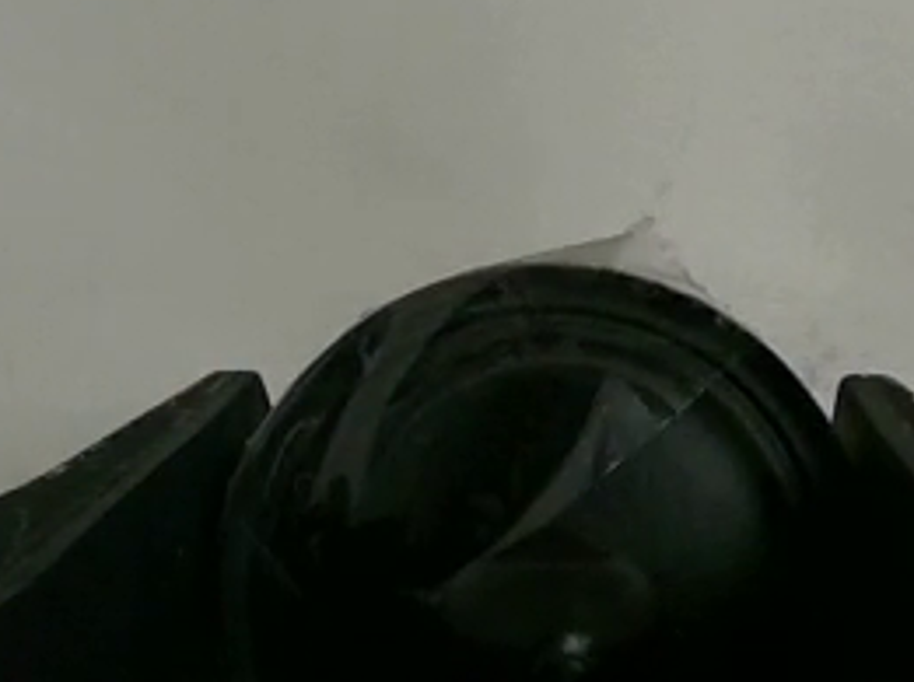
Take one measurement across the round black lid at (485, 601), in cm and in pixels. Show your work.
Actual size ≈ 5.5 cm
Edge pixels: (230, 622), (841, 573)
Size in the image = √((841 - 230)² + (622 - 573)²) = 613 px
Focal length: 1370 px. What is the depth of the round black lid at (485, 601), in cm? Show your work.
Distance from the camera = focal length · actual size / size in the image = 1370 · 5.5 / 613 = 12.3 cm
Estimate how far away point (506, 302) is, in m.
0.13
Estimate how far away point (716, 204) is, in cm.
33.5
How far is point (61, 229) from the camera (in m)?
0.32
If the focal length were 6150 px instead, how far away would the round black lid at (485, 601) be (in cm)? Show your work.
Distance from the camera = focal length · actual size / size in the image = 6150 · 5.5 / 613 = 55.2 cm
